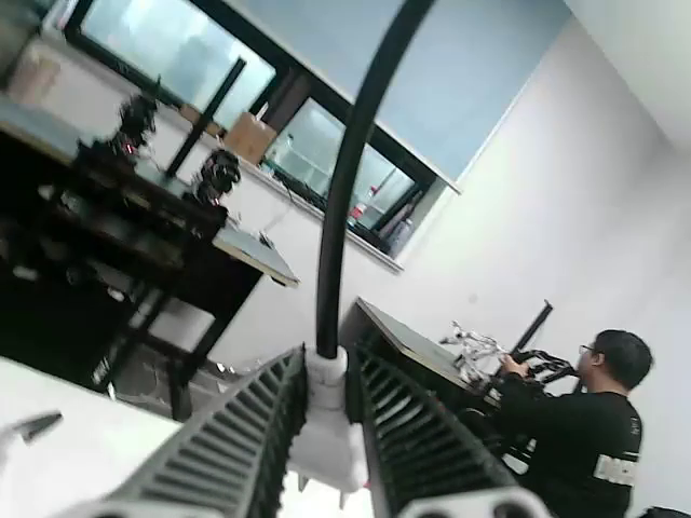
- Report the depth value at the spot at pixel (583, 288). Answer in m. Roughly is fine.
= 2.32
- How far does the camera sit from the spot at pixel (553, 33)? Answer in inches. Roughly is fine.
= 72
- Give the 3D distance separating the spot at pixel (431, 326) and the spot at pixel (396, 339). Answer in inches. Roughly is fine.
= 19
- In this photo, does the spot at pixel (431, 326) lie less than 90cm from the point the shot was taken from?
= No
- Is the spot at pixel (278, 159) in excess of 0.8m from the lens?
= Yes
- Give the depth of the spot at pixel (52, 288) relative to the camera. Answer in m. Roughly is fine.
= 1.24
